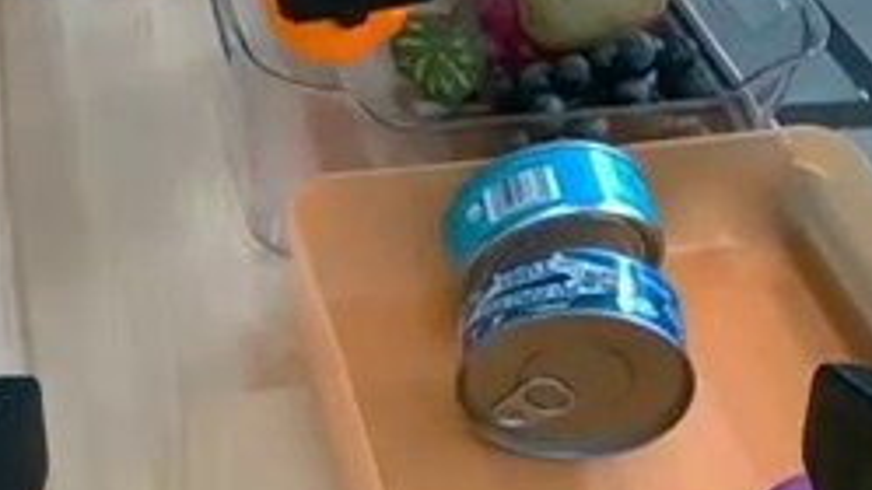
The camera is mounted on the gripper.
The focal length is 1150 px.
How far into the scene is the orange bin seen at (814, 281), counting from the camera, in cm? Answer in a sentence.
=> The orange bin seen at (814, 281) appears at a camera distance of 51.8cm.
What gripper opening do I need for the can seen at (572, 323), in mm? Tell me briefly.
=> For the can seen at (572, 323), the width is 78mm.
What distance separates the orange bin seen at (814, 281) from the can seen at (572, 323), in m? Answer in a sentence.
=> The Euclidean distance from the orange bin seen at (814, 281) to the can seen at (572, 323) measures 0.186m.
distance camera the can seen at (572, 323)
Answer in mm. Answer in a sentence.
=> Measured from the camera, the can seen at (572, 323) is 392mm away.
